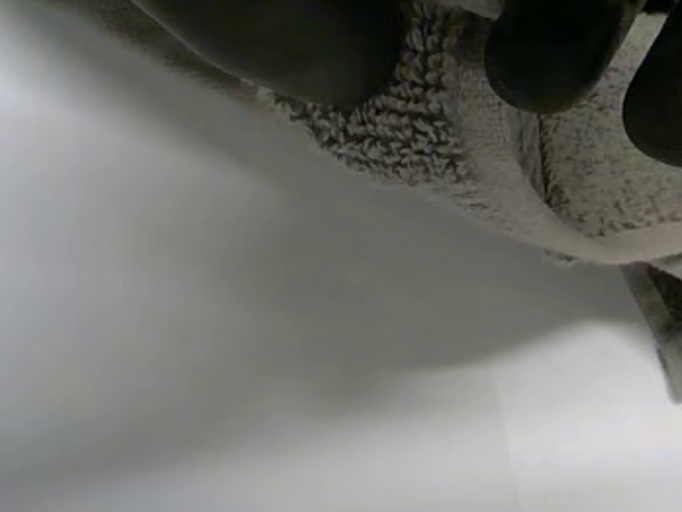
closest to cam between the surface at (449, 371) and the surface at (6, 175)?
=> The surface at (6, 175)
Is the camera closer to the surface at (249, 163) than to the surface at (18, 279)?
=> No
Distance of the surface at (18, 279) relative to the surface at (204, 342)?
=> About 3.8 cm
Depth reading at the surface at (42, 195)?
=> About 16.7 cm
Determine whether the surface at (204, 342) is positioned at a distance of less than 40 cm from the camera.
=> Yes
How far are the surface at (28, 106) and the surface at (6, 175) from each other?
=> About 1.7 cm
What depth would a depth sensor at the camera report for the surface at (28, 106)?
=> About 17.2 cm
